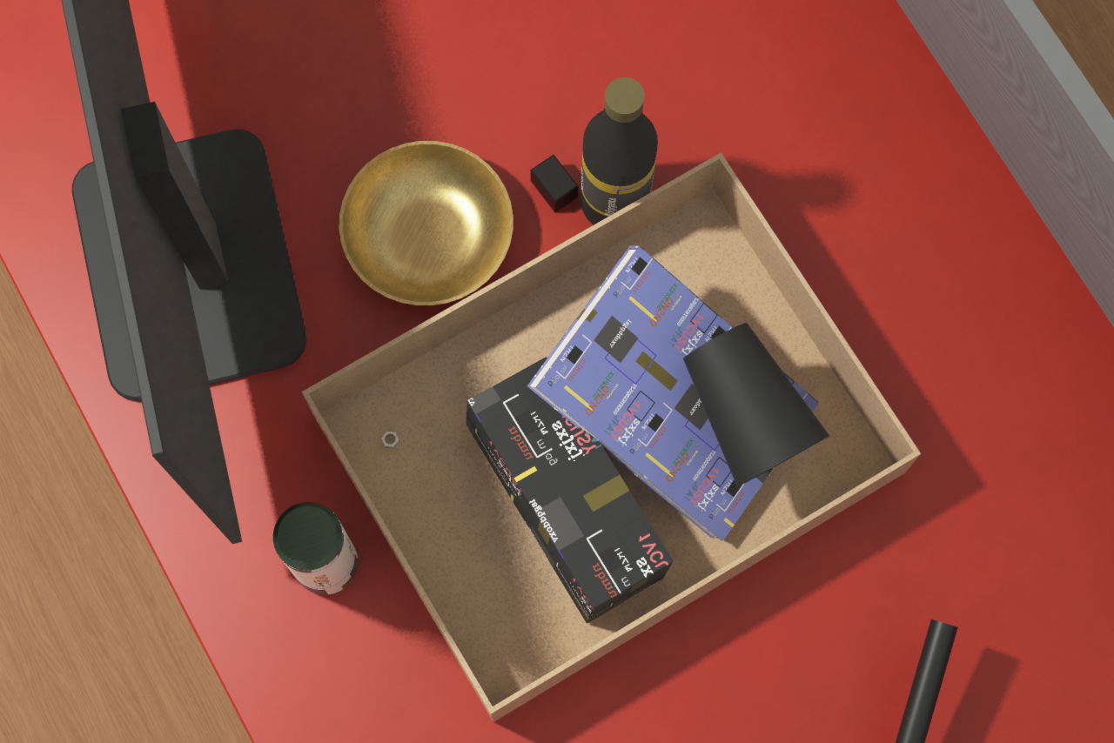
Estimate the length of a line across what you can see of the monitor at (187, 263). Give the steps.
Physical size ≈ 16.9 cm
Edge pixels: (90, 283), (285, 244)
Apparent size = sqrt((285 - 90)^2 + (283 - 244)^2) = 199 px
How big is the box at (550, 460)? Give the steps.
Physical size ≈ 20.2 cm
Edge pixels: (502, 381), (632, 596)
Apparent size = sqrt((632 - 502)^2 + (596 - 381)^2) = 251 px
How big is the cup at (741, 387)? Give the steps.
Physical size ≈ 11.1 cm
Edge pixels: (714, 337), (783, 461)
Apparent size = sqrt((783 - 714)^2 + (461 - 337)^2) = 142 px
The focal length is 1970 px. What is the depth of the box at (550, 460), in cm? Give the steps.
Distance = focal length * physical size / apparent size = 1970 * 20.2 / 251 = 158.5 cm
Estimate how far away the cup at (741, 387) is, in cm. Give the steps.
Distance = focal length * physical size / apparent size = 1970 * 11.1 / 142 = 154.0 cm
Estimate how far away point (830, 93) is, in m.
1.74
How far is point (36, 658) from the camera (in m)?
2.30
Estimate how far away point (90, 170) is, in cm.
170.6
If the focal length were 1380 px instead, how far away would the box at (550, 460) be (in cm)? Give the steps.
Distance = focal length * physical size / apparent size = 1380 * 20.2 / 251 = 111.1 cm
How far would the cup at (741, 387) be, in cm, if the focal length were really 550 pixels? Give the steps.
Distance = focal length * physical size / apparent size = 550 * 11.1 / 142 = 43.0 cm
